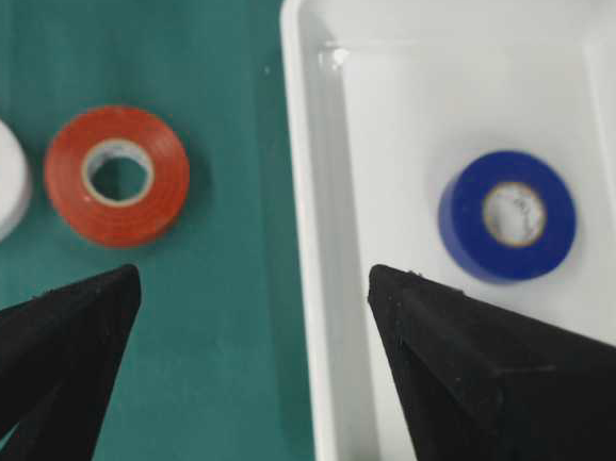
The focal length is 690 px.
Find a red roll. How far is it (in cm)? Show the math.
Pixel: (106, 133)
Opposite edges: (45, 176), (189, 176)
Apparent size = 189 - 45 = 144 px
True size ~ 7.4 cm
Distance from the camera = focal length * true size / apparent size = 690 * 7.4 / 144 = 35.5 cm
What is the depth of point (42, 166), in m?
0.38
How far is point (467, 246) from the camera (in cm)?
37.5
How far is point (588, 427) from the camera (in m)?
0.08
